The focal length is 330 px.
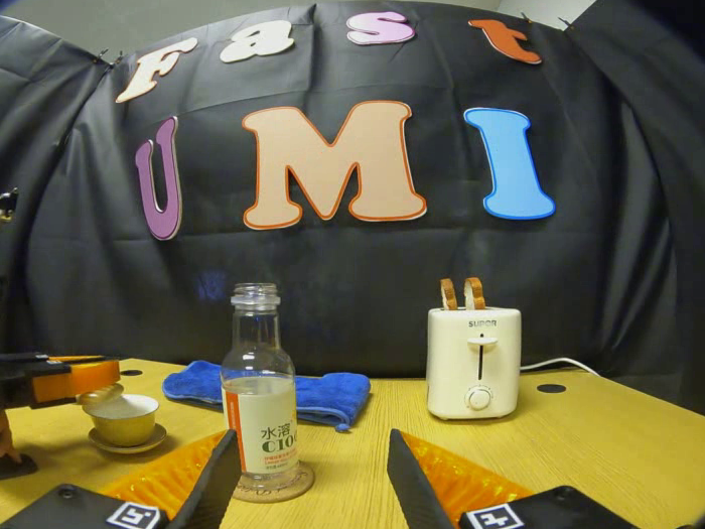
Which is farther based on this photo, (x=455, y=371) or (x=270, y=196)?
(x=270, y=196)

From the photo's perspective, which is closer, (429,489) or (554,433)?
(429,489)

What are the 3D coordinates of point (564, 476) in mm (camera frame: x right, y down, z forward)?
(215, 219, 196)

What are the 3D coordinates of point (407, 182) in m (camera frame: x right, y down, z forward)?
(0.108, -0.181, 0.608)

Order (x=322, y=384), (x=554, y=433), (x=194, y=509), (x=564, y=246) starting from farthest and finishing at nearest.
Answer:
(x=564, y=246) > (x=322, y=384) > (x=554, y=433) > (x=194, y=509)

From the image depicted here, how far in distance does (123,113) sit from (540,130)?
1.128 m

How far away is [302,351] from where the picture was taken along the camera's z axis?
2.048ft

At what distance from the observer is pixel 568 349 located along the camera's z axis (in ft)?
1.844

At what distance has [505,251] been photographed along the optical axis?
1.923ft

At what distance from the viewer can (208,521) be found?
0.214ft

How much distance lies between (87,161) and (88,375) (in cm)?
89.3

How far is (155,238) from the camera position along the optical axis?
65.7 cm

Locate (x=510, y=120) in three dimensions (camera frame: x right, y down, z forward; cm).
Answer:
(35.6, -37.3, 59.9)

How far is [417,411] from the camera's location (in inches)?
17.04

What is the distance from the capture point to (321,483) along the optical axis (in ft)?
0.772

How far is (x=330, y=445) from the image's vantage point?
32.2 centimetres

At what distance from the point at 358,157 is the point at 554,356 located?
61.8cm

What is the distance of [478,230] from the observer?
1.950 ft

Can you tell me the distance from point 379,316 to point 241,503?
1.503 ft

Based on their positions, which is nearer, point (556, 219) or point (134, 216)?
point (556, 219)

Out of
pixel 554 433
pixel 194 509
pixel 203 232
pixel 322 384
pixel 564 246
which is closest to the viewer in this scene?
pixel 194 509

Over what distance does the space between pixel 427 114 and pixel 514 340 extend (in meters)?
0.534

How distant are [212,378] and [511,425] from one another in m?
0.487
